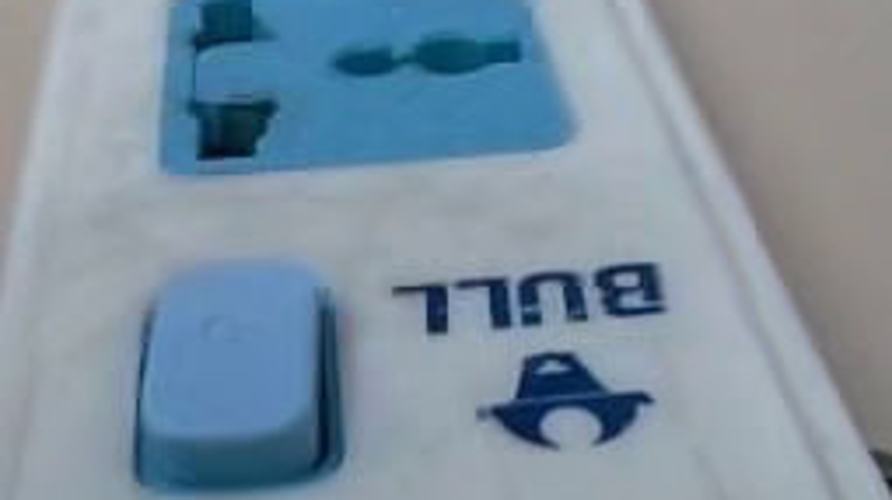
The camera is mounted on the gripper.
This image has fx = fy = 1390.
Q: For a two-finger grasp, how wide is the blue switch in metres?
A: 0.012 m
